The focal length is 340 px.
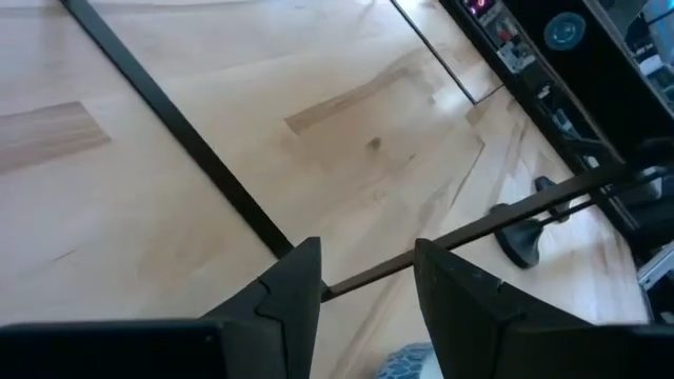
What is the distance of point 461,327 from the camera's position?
7.4 cm

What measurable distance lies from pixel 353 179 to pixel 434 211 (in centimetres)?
7.8

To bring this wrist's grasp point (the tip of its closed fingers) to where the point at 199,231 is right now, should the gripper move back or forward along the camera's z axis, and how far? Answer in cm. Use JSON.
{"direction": "forward", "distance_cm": 3.3}

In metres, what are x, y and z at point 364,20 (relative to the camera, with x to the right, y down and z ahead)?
(0.026, -0.176, 0.346)

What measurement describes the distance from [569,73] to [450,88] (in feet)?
1.112

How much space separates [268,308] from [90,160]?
111mm

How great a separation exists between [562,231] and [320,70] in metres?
0.348

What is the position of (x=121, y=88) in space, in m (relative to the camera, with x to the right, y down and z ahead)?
(-0.098, -0.047, 0.151)

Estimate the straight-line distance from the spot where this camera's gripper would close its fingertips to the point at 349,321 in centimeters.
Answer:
7.1

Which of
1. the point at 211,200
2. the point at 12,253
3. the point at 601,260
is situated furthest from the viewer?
the point at 601,260

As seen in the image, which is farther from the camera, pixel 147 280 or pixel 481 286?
pixel 147 280

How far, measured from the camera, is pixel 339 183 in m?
0.208

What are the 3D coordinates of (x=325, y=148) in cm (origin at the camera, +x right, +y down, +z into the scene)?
(-0.9, -2.8, 21.6)

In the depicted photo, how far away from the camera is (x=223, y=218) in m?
0.152

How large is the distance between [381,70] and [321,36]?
6.7 centimetres

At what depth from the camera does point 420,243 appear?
10.1 centimetres

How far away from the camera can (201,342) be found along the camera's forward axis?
0.036 meters

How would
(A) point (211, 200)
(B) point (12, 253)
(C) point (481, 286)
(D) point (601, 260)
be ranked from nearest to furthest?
1. (C) point (481, 286)
2. (B) point (12, 253)
3. (A) point (211, 200)
4. (D) point (601, 260)

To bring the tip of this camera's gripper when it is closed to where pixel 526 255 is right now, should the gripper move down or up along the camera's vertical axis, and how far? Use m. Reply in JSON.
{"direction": "down", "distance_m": 0.035}

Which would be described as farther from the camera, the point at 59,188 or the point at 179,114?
the point at 179,114

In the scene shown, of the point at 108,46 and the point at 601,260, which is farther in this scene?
the point at 601,260

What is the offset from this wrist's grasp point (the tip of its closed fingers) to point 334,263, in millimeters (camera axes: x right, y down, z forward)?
(-13, 18, 67)

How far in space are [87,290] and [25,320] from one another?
0.016 meters

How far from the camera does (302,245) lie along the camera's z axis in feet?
0.324

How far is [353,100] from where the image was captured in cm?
26.2

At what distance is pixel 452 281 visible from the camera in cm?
7.7

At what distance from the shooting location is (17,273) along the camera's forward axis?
0.102 metres
